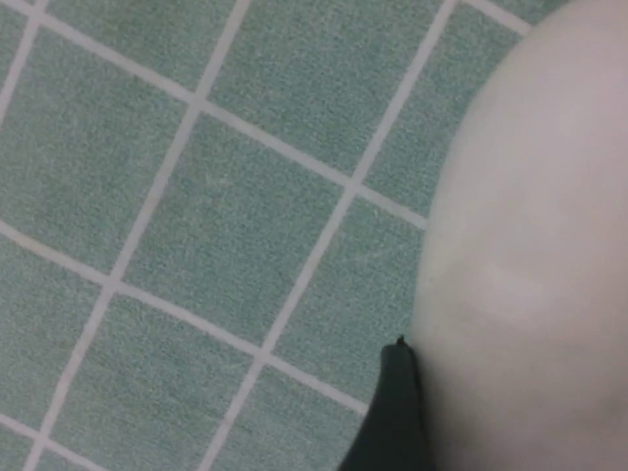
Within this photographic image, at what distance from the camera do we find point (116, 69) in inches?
5.40

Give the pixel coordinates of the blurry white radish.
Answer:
(587, 261)

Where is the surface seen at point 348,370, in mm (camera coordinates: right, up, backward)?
(9, -34, -147)

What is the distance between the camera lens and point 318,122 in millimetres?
137

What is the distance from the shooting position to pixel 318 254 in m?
0.143

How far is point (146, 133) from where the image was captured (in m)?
0.139

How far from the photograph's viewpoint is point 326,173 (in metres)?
0.139

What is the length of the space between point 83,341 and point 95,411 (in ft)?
0.062

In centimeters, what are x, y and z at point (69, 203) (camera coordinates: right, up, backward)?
(-5.8, 0.8, -14.3)

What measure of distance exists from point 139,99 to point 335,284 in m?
0.063

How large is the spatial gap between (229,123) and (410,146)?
0.138ft

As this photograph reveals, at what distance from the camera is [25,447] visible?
0.154m

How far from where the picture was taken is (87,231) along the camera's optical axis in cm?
14.4

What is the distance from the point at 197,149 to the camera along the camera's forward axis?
0.139m
